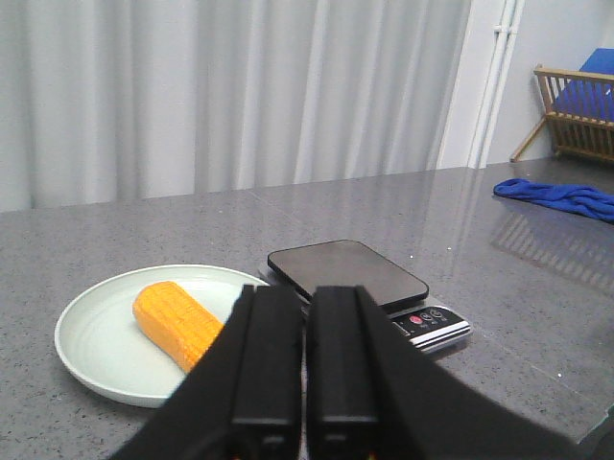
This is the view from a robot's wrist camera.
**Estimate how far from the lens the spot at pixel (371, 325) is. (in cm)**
9.4

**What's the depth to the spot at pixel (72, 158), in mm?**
683

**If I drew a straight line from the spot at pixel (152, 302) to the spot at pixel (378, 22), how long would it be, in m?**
0.710

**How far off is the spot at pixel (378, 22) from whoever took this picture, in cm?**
89.9

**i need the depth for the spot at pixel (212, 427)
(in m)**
0.066

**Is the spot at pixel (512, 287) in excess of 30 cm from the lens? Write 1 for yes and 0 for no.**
1

